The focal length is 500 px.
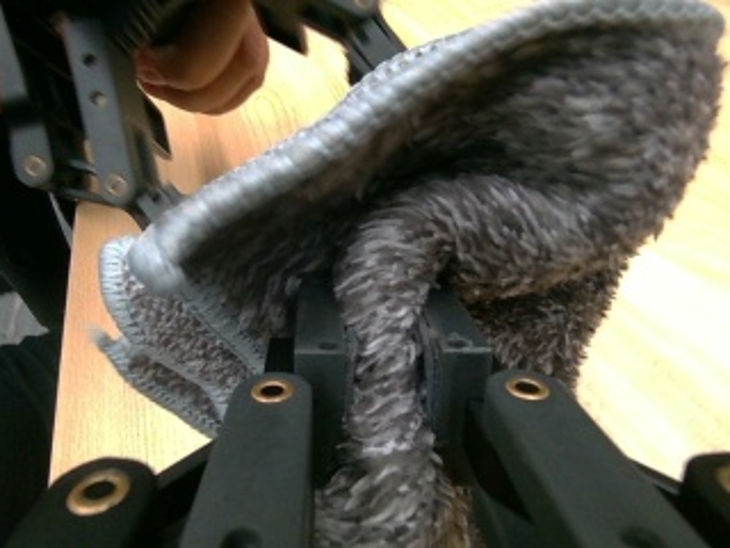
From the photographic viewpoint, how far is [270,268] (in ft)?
0.28

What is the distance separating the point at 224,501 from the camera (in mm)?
49

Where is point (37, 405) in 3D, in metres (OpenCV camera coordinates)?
(-0.166, 0.067, 0.239)

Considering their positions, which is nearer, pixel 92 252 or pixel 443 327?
pixel 443 327

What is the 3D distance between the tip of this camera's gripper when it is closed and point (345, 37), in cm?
8.4

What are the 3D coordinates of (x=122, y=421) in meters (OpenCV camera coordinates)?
(-0.096, 0.058, 0.189)

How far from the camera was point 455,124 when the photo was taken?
0.08 metres

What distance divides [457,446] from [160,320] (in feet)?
0.18

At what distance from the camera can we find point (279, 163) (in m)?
0.07

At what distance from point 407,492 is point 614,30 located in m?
0.08

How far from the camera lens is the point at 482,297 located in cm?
9.7

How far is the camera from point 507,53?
3.00 inches

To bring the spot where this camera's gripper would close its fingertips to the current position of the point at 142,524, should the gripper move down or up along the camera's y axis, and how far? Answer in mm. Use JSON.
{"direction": "down", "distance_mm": 20}

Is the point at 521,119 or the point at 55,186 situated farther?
the point at 55,186

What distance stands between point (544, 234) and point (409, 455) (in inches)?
1.72

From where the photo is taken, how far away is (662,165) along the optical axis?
85mm

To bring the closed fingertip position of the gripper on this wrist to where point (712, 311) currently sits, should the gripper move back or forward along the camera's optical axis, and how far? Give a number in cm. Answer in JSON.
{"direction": "forward", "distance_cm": 7.3}

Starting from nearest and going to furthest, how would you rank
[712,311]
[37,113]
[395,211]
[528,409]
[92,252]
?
[528,409] < [395,211] < [37,113] < [712,311] < [92,252]

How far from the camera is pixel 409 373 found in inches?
3.12

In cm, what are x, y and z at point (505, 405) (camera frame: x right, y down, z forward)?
(1.8, 1.7, 6.6)

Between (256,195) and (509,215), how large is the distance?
0.141ft

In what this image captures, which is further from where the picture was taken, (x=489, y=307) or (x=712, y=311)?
(x=712, y=311)

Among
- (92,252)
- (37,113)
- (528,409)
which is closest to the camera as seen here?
(528,409)

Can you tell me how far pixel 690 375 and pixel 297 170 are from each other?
160 mm

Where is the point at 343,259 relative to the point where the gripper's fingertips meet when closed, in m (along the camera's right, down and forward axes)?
(-0.005, -0.009, -0.025)

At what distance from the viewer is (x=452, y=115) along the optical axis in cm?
8.3

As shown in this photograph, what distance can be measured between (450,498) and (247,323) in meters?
0.04
